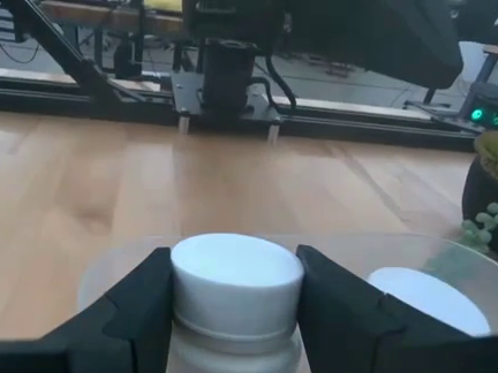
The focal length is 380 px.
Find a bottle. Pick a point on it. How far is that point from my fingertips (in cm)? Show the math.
Where the fingertips would meet: at (235, 271), depth: about 10.9 cm
Bottle: at (236, 344), depth: about 8.4 cm
Ahead = object depth - fingertip depth = 8.4 - 10.9 = -2.5 cm
Right of the fingertips: about -0.2 cm
Down from the fingertips: about 1.3 cm
Straight-line distance = sqrt(ahead^2 + right^2 + down^2) = sqrt((-2.5)^2 + (-0.2)^2 + 1.3^2) = 2.8 cm
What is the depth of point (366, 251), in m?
0.269
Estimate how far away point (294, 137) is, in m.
0.460
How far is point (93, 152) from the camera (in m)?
0.352
